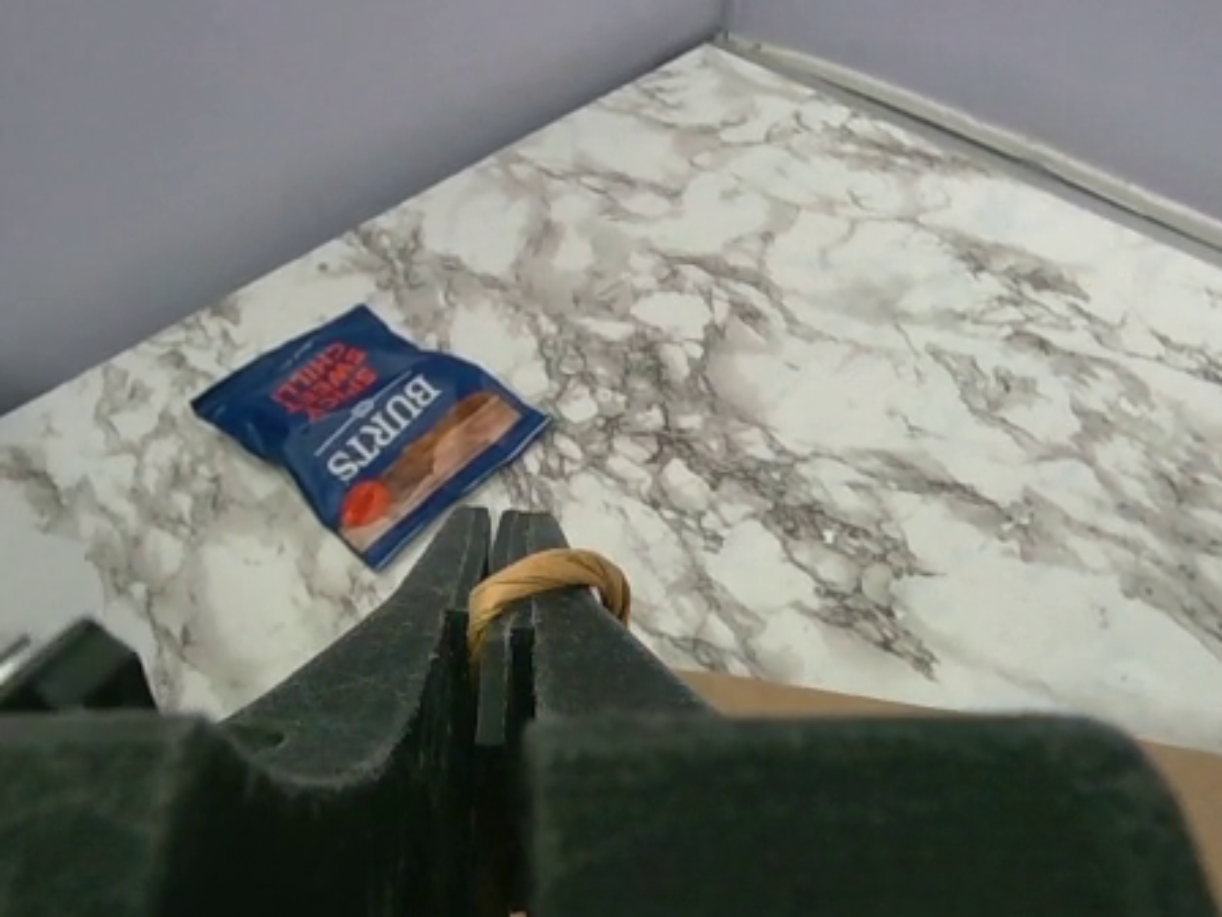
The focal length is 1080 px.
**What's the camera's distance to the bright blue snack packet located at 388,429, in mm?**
Roughly 635 millimeters.

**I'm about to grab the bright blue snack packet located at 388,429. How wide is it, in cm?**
Roughly 11.3 centimeters.

